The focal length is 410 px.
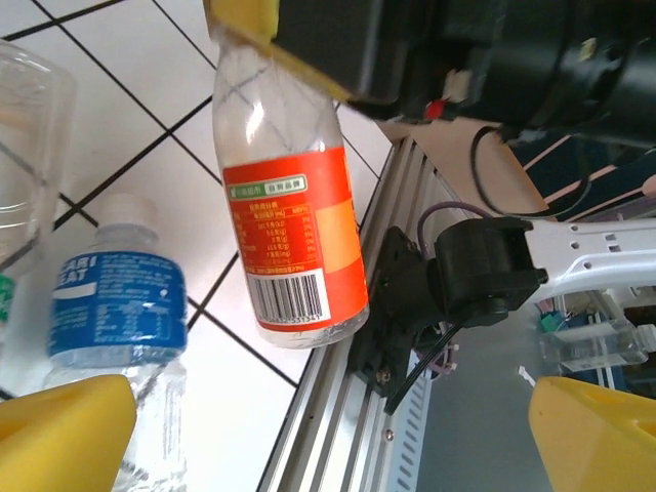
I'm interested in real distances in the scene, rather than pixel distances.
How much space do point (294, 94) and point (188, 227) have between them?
0.552ft

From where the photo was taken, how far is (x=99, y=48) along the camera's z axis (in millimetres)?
296

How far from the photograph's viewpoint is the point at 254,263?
176 mm

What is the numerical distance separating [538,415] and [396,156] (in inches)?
20.95

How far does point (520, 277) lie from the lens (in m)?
0.319

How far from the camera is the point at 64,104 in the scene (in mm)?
263

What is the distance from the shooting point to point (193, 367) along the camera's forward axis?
0.263m

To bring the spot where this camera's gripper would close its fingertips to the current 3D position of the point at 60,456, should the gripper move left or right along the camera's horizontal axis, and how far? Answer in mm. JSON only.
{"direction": "left", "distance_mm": 48}

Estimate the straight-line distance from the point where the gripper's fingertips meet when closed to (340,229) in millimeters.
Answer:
90

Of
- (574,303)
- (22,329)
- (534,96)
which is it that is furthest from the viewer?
(574,303)

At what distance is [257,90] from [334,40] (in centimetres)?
4.1

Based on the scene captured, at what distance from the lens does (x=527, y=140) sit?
0.179m

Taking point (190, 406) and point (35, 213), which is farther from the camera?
point (190, 406)

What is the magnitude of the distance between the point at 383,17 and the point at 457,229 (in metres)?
0.249

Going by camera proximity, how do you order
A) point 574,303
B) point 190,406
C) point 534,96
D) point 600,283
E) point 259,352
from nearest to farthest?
point 534,96 → point 190,406 → point 259,352 → point 600,283 → point 574,303

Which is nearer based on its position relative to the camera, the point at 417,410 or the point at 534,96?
the point at 534,96

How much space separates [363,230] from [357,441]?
21.7cm

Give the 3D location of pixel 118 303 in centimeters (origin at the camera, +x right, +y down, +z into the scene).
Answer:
(-9.7, 2.6, 18.8)

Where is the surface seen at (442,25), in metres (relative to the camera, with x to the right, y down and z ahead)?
(0.037, -0.071, 0.127)

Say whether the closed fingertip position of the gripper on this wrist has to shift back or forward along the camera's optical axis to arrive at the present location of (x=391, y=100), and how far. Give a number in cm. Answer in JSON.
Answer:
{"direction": "forward", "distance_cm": 4.8}

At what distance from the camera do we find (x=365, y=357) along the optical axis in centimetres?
36.7

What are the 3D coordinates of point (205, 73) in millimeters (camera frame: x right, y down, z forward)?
(-109, -159, 366)

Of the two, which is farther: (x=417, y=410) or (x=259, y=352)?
(x=417, y=410)

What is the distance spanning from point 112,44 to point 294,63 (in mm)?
241

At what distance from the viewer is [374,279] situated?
428 mm

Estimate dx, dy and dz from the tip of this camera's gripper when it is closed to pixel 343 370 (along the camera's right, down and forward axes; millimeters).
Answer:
(14, 73, 262)

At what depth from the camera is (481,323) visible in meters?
0.352
